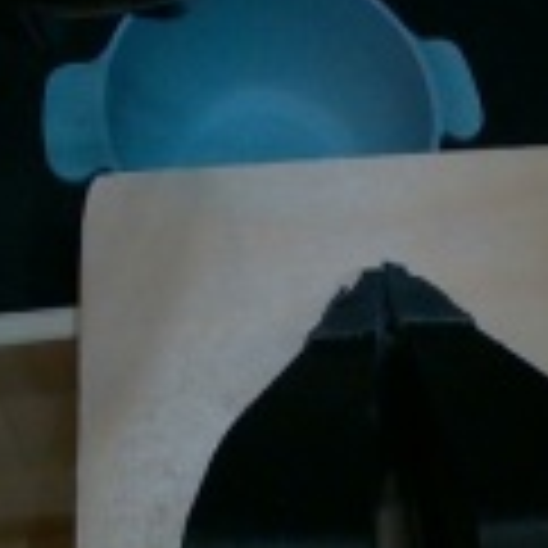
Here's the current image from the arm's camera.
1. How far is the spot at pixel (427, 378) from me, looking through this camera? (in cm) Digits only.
10.1
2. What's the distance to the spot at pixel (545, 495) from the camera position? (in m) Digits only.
0.074
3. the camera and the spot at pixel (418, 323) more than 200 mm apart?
No
